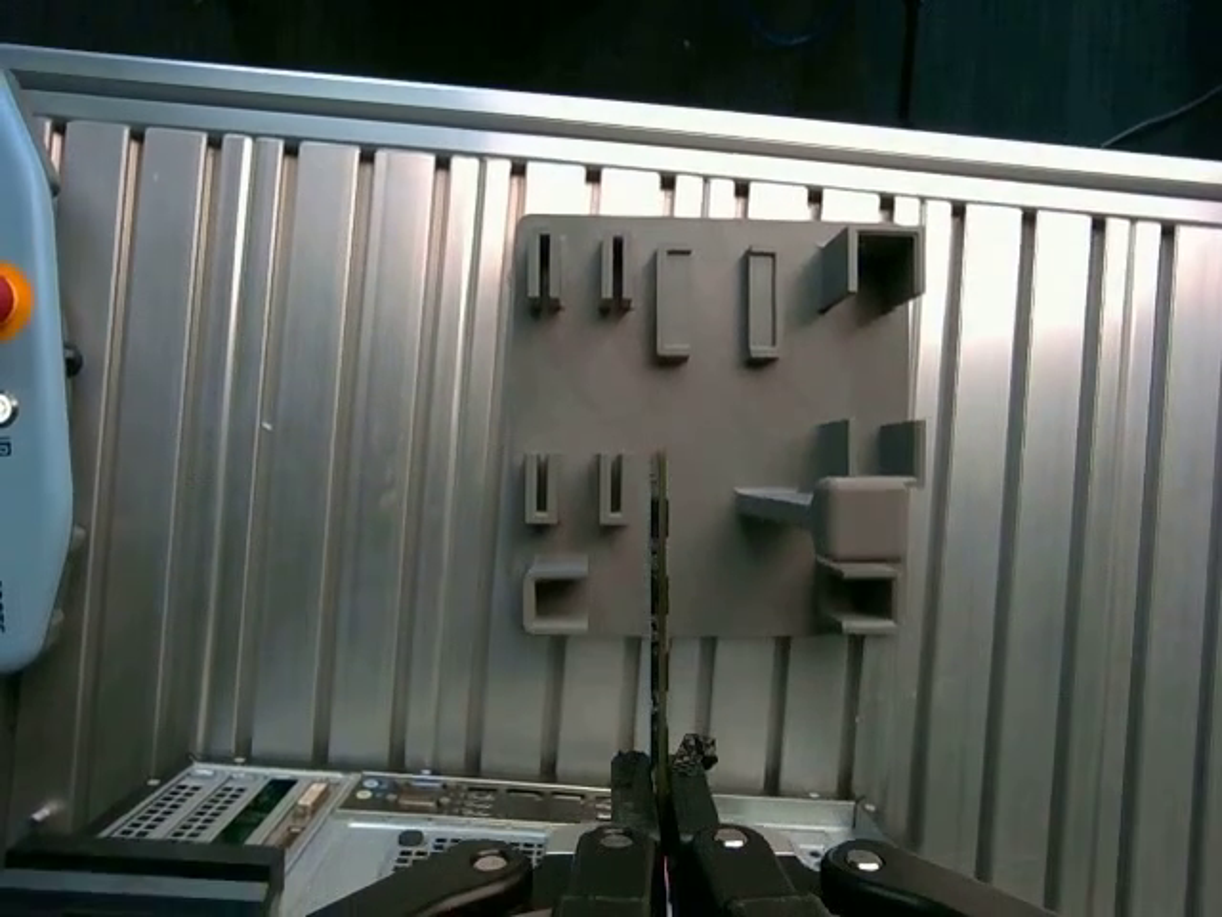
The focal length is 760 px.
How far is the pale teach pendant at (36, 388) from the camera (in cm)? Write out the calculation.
Real span ≈ 23.9 cm
Edges: (36, 144), (36, 660)
Apparent span = 660 - 144 = 516 px
Distance from the camera = focal length · real span / apparent span = 760 · 23.9 / 516 = 35.2 cm
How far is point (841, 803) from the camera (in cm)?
39.4
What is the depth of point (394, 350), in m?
0.392
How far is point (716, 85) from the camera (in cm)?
124.0
